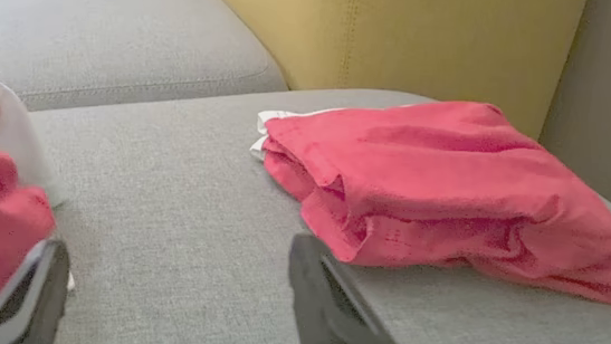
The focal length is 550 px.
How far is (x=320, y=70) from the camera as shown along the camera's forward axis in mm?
705

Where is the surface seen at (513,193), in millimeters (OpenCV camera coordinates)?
(93, 11, 283)

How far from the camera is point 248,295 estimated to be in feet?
0.86

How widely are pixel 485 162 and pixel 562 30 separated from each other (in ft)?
1.56

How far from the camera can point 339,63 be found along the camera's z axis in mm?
681

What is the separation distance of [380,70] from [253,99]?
216mm

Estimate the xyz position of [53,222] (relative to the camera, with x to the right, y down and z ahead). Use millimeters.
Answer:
(-112, 22, 230)

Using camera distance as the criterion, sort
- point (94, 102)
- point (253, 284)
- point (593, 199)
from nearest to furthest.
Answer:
1. point (253, 284)
2. point (593, 199)
3. point (94, 102)

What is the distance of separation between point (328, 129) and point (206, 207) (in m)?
0.09

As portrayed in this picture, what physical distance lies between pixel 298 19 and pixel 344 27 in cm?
9.0

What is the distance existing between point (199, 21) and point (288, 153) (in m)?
0.52

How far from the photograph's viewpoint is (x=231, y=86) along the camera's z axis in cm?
67.7

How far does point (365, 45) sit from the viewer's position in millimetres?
665

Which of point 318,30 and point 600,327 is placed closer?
point 600,327

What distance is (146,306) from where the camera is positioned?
246 millimetres

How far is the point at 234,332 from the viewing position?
243mm

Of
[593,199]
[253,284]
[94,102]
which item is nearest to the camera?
[253,284]

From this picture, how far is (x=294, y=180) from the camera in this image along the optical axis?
0.34 metres

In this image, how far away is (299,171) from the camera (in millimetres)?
337

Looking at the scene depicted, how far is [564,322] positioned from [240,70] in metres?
0.49

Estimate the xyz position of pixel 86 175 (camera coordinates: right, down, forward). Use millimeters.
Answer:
(-140, 1, 337)

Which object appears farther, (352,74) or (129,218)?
(352,74)

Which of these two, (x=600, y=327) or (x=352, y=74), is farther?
(x=352, y=74)
